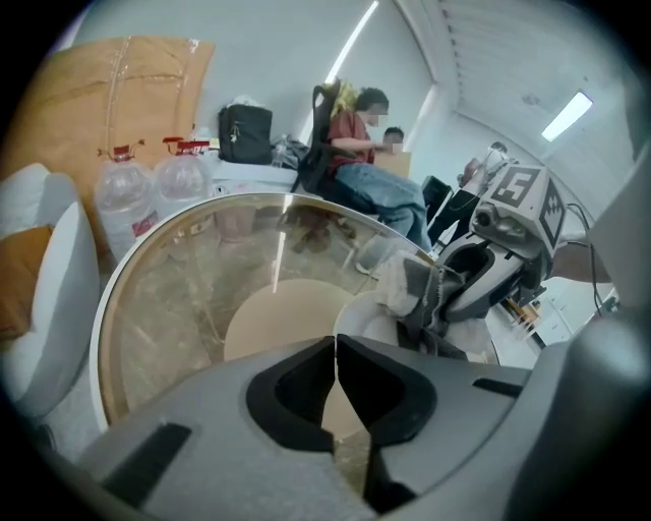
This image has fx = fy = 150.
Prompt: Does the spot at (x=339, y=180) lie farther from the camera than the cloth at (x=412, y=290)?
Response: yes

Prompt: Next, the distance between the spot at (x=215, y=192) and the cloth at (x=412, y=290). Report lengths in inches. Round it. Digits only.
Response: 30

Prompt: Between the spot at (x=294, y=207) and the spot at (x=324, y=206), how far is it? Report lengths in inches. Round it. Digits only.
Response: 3

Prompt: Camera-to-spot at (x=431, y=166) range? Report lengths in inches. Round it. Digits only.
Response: 85

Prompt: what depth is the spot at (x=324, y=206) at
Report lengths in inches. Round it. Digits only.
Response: 16

